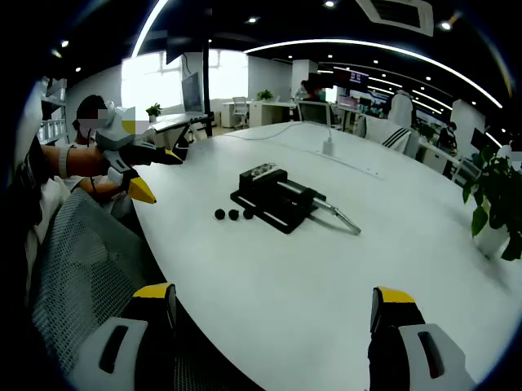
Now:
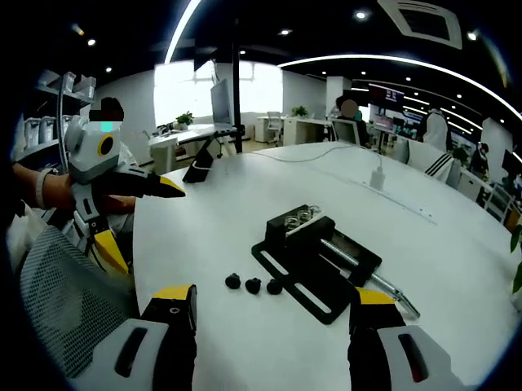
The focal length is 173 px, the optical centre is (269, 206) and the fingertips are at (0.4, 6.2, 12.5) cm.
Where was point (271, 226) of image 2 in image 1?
[242, 176]
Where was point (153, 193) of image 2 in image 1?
[160, 161]
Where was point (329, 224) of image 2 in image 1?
[283, 173]
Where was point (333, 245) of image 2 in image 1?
[286, 184]
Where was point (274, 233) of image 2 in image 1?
[245, 181]
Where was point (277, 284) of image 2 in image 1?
[250, 212]
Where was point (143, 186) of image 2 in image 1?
[150, 156]
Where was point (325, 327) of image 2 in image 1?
[286, 236]
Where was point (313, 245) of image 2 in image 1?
[272, 186]
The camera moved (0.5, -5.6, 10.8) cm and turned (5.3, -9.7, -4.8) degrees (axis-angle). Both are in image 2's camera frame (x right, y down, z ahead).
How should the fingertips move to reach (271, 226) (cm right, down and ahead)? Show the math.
In image 1: (242, 176)
Lens distortion: small
With the camera's turn undone = (242, 176) rotated by (-5.3, 9.7, 4.8) degrees = (274, 192)
Shift in y = 192 - 226 = -34 px
Pixels from centre = 192 - 206 = -14 px
Depth = (focal length * move down - pixels from centre * move ahead) / shift = (173 * (-5.6) - (-14) * 10.8) / (-34) = (-968.8 - (-151.2)) / (-34) = -817.6 / (-34) = 24.0 cm
Right of the camera = (x - centre x) * depth / focal length = (271 - 269) * 24.0 / 173 = 0.3 cm
Down from the camera = (y - centre y) * depth / focal length = (226 - 206) * 24.0 / 173 = 2.8 cm
From the fingertips = (right, down, depth) - fingertips = (0.3, 2.8, 24.0) - (0.4, 6.2, 12.5) = (-0.1, -3.4, 11.5) cm
If I closed now, would that point be between the fingertips? no
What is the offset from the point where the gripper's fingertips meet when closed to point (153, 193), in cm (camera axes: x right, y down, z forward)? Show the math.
In image 1: (160, 161)
Lens distortion: too large to triangulate
Depth ≈ 20.8 cm
Right of the camera ≈ -16.7 cm
Down from the camera ≈ -1.8 cm
From the fingertips = (right, down, depth) - fingertips = (-16.7, -1.8, 20.8) - (0.4, 6.2, 12.5) = (-17.1, -8.0, 8.3) cm
If I closed now, would that point be between the fingertips? no
